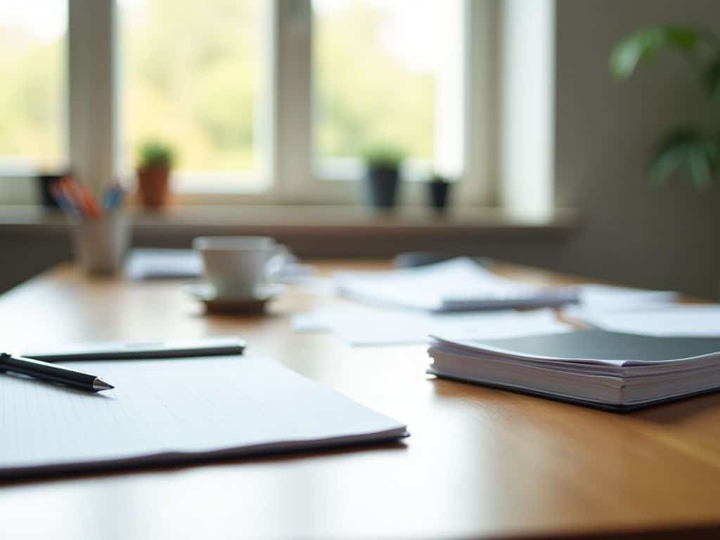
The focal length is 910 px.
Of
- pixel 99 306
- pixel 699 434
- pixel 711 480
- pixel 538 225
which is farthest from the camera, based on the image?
pixel 538 225

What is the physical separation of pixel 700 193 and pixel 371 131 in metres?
0.95

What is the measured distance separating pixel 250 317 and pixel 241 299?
0.06 m

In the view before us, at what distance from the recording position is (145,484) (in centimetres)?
42

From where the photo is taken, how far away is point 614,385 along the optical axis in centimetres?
59

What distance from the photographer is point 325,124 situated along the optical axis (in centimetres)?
263

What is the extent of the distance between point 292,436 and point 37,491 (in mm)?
136

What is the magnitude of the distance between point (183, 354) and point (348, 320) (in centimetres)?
32

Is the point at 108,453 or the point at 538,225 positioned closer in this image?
the point at 108,453

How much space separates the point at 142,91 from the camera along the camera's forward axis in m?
2.55

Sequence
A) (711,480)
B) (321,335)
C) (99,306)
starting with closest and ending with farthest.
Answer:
(711,480) < (321,335) < (99,306)

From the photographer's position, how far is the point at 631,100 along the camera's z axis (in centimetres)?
249

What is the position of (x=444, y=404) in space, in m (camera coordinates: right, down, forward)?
(0.06, 0.09, 0.61)

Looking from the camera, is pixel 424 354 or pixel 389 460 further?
pixel 424 354

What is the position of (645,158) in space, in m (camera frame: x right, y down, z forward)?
(0.79, -0.31, 2.52)

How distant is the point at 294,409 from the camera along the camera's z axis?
0.56 metres

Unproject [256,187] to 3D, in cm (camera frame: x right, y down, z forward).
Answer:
(-29, -24, 260)

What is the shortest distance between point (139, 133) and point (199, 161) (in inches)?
7.1

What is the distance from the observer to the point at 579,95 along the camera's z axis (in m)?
2.45

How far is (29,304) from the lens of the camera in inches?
47.2

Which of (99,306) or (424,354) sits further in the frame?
(99,306)

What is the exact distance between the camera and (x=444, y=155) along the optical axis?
2745mm

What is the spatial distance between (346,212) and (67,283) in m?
1.14
